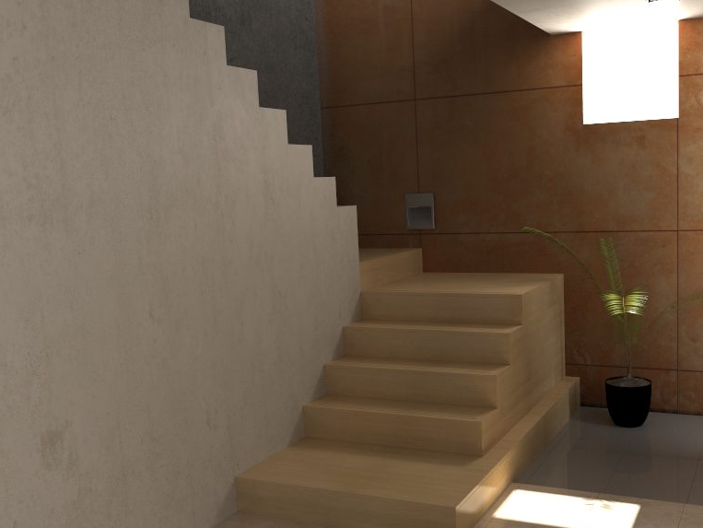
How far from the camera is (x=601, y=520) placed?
3656 millimetres

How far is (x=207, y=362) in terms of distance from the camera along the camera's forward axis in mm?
3820

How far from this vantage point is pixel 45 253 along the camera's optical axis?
3.01 meters

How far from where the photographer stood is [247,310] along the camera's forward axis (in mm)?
4094

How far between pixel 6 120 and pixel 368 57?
3.60 m

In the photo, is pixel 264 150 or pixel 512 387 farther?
pixel 512 387

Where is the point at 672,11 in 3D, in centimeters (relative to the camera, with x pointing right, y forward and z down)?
(189, 475, -149)

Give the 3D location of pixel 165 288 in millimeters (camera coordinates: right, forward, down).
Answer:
(-800, 3566, 108)

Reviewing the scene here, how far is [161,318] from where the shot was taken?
355 cm

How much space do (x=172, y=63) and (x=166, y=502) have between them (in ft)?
6.26

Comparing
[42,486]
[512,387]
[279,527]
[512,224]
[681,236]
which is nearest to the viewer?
[42,486]

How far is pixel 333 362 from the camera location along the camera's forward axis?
15.7 ft

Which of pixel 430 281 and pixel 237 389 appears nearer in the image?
pixel 237 389

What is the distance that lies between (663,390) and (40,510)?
3.94 metres

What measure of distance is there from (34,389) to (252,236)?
4.78 ft

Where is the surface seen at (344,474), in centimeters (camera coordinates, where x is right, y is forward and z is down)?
(-3, 395, 102)

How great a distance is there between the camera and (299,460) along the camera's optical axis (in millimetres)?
4189

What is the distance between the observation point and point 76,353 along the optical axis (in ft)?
10.3

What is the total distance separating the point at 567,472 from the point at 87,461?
98.5 inches

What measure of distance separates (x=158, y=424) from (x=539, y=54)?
3.53 metres

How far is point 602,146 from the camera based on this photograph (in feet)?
17.5

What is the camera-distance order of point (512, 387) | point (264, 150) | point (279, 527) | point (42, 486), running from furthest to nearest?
point (512, 387)
point (264, 150)
point (279, 527)
point (42, 486)
